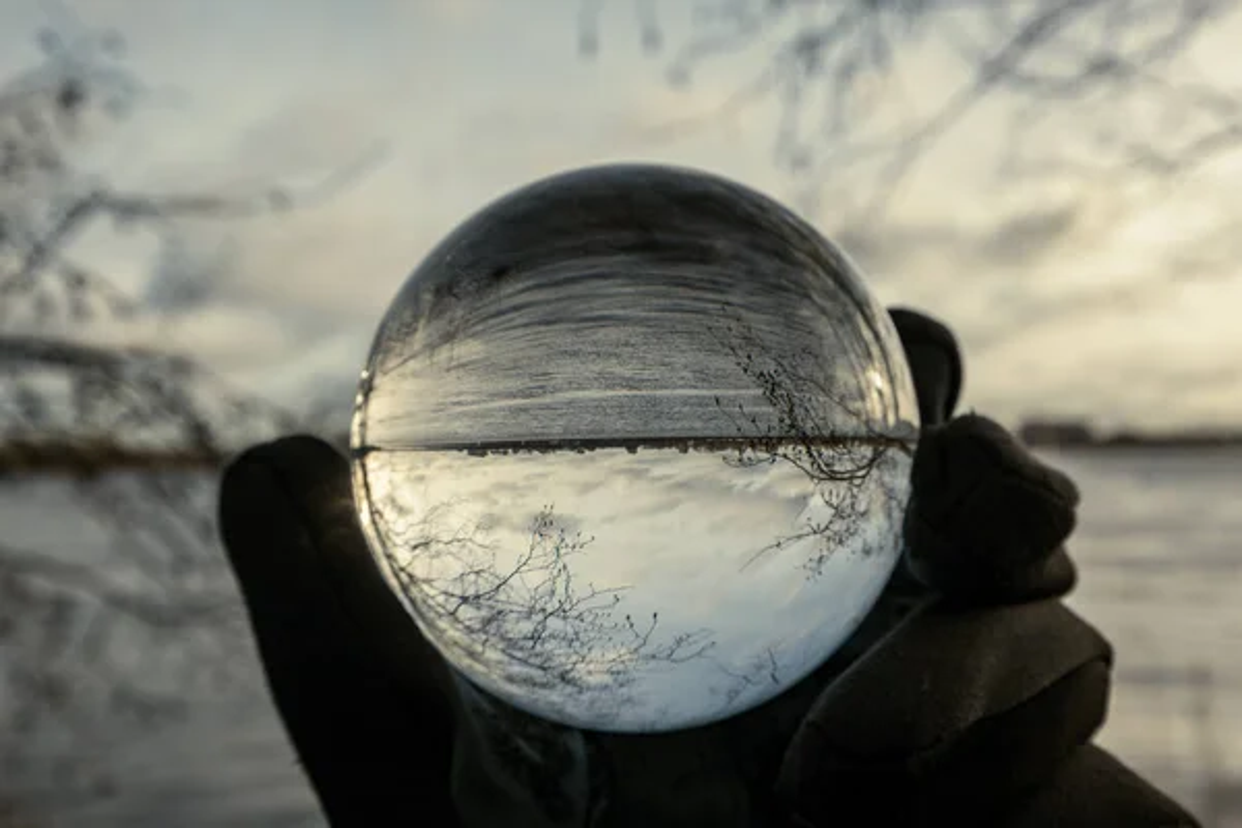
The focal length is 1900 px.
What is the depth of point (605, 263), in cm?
26.9
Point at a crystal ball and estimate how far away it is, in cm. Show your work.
Location: (636, 448)
Opposite edges: (611, 729), (657, 166)
Apparent size = sqrt((657 - 611)^2 + (729 - 166)^2) = 565 px
Physical size: about 8.0 cm
Distance = focal length * physical size / apparent size = 1900 * 8.0 / 565 = 26.9 cm
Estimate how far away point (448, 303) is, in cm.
27.7
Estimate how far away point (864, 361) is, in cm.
28.0
